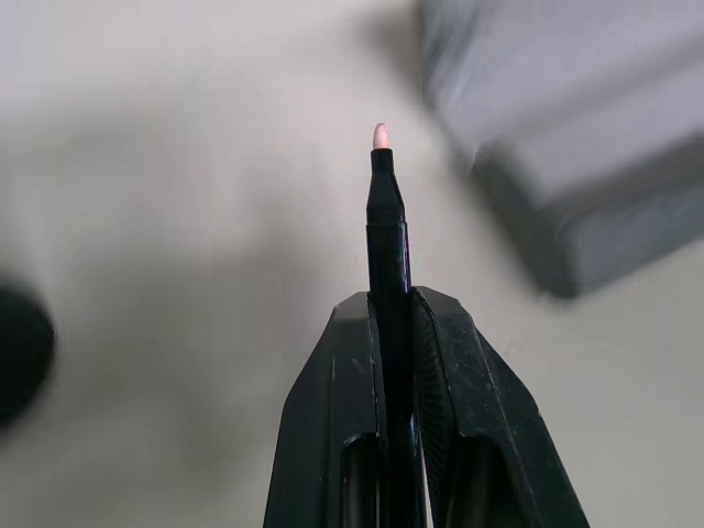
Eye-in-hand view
Need depth of the surface at (604, 107) from the camera. Give it in metres.
Answer: 0.171 meters.
Distance of the surface at (516, 235) from the lens? Give it in metres.
Answer: 0.154 meters.
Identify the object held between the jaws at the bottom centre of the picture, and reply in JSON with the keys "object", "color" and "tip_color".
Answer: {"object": "pen or marker", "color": "black", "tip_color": "pinkish"}
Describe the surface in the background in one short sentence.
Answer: The background is a plain, pale grey or off-white surface, seen out of focus.
In this image, which is closer: the black marker at (387, 253) or the surface at (646, 102)?
Answer: The black marker at (387, 253).
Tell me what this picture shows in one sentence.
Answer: A black gripper holds a slim black pen or marker with a pinkish tip above a pale surface, with a blurry grey object at the upper right and a dark rounded object at the left edge.
Please determine how far apart the surface at (422, 89) and the black marker at (387, 253) are. Give it in metres.
Answer: 0.104 meters.
